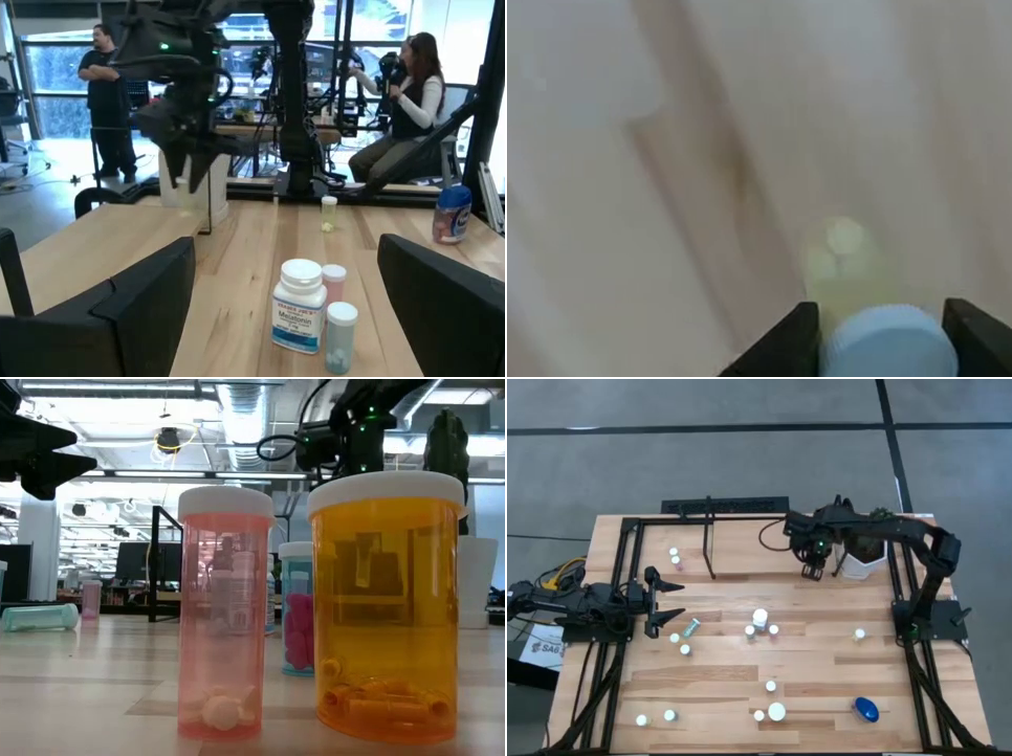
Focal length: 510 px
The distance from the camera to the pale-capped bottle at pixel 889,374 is 3.6 inches.
